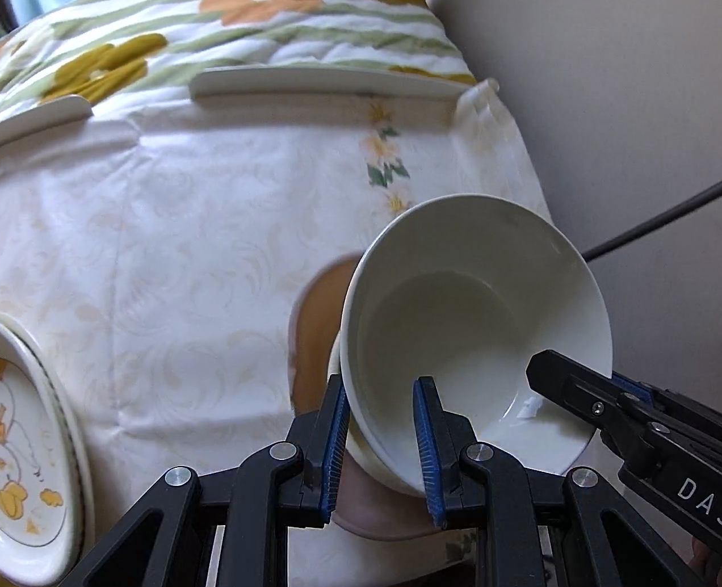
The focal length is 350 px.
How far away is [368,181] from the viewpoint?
287mm

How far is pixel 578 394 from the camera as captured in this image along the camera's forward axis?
0.12 meters

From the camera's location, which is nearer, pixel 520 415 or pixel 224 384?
pixel 520 415

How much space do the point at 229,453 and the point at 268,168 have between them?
215 mm

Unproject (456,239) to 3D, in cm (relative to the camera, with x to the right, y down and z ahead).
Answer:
(4.0, -2.3, 14.2)

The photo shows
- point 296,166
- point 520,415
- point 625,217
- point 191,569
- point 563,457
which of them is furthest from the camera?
point 625,217

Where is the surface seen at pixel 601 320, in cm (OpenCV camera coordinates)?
(10.8, 1.2, 13.1)

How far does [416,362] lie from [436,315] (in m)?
0.02

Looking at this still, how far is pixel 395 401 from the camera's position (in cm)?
14.0

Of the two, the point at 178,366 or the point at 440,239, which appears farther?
the point at 178,366

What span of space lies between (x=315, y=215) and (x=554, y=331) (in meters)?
0.19

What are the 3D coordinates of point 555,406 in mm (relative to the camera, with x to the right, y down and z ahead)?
(87, 51, 134)

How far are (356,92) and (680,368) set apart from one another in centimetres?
66.6

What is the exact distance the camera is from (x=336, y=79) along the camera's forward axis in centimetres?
29.2

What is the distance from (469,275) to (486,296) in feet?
0.04

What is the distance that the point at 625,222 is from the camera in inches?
20.11

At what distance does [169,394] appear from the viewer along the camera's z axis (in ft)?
0.65

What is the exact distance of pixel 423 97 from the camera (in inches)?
12.58

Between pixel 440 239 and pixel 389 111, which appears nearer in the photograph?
pixel 440 239

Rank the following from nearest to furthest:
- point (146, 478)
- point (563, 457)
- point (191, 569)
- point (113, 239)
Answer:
1. point (191, 569)
2. point (563, 457)
3. point (146, 478)
4. point (113, 239)

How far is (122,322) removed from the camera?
204 millimetres

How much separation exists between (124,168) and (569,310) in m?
0.33

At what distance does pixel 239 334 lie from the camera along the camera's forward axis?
225 millimetres
